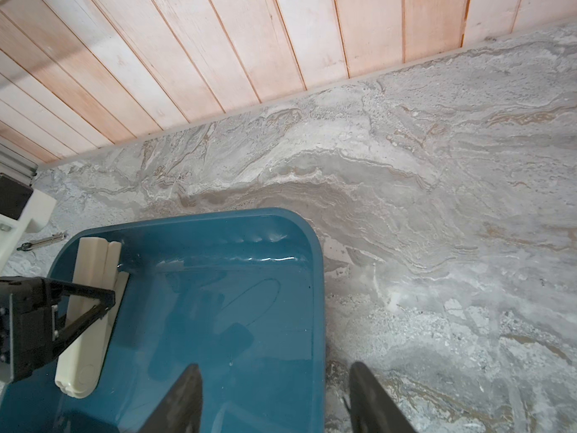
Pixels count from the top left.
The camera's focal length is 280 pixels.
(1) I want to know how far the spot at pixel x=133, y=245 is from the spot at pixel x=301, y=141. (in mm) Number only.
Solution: 250
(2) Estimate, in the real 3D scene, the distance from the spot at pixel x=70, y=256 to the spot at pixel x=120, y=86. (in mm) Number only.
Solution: 266
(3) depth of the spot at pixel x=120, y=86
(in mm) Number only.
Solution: 452
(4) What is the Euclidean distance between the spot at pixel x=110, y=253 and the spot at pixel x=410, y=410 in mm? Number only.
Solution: 330
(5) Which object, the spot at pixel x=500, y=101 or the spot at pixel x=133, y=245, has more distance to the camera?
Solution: spot at pixel x=133, y=245
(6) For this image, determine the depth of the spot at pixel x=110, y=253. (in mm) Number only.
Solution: 314
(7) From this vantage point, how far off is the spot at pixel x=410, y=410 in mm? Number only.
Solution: 223
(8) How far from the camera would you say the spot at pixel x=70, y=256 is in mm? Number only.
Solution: 349
